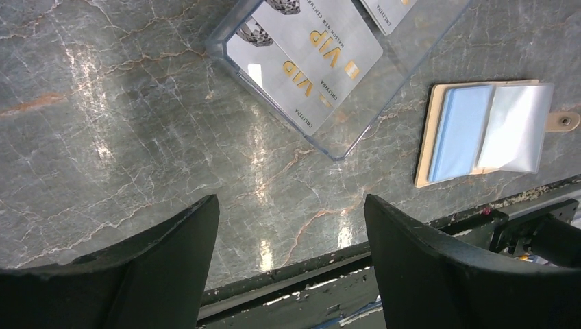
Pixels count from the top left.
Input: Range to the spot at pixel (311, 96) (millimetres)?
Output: Approximately 202 mm
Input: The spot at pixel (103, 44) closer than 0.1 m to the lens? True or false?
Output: False
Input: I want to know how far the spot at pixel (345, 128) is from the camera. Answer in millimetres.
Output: Approximately 249 mm
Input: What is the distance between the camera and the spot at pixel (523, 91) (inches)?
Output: Approximately 11.8 in
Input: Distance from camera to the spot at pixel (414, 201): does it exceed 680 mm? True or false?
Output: False
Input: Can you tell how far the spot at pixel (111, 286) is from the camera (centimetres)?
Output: Approximately 6.1 cm
